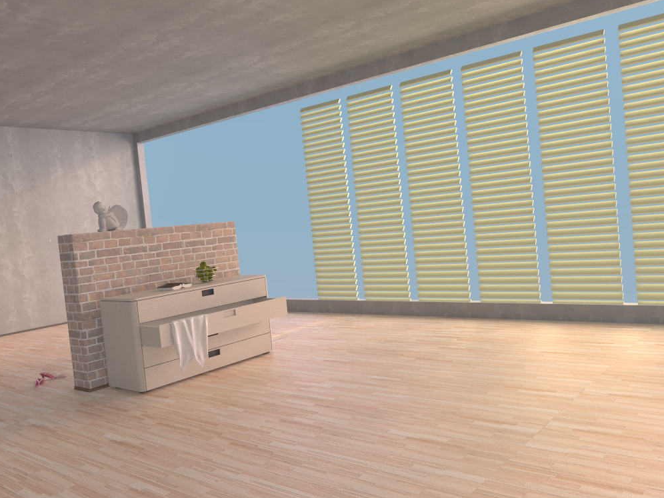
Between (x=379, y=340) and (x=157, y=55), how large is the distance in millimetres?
2944

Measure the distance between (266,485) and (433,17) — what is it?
3676 millimetres

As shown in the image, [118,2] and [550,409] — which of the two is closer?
[550,409]

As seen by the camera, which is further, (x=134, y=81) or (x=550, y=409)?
(x=134, y=81)

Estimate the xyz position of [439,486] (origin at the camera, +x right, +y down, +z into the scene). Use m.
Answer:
(0.39, 0.85, 2.12)

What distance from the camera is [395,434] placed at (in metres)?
2.66

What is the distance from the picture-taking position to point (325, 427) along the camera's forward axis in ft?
9.31

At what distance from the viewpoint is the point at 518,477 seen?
2.13m

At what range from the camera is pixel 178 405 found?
3450mm

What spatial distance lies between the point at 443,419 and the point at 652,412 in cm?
92

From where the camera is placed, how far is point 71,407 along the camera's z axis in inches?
143

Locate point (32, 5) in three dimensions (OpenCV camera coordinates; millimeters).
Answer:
(-1839, -1493, 3632)

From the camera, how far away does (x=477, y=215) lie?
521 cm

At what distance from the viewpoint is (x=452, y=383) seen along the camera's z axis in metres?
3.35

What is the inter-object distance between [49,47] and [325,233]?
3106 millimetres

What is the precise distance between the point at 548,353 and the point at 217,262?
260cm

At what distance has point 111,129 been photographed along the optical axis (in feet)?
25.8

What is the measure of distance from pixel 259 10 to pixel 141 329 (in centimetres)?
228

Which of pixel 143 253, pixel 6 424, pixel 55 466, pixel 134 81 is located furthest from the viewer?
pixel 134 81

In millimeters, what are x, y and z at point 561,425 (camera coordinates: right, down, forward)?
(1002, 770, 2585)

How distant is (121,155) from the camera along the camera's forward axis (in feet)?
27.0

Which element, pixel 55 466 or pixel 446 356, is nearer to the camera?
pixel 55 466

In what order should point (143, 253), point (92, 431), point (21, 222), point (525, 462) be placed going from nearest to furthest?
point (525, 462) → point (92, 431) → point (143, 253) → point (21, 222)
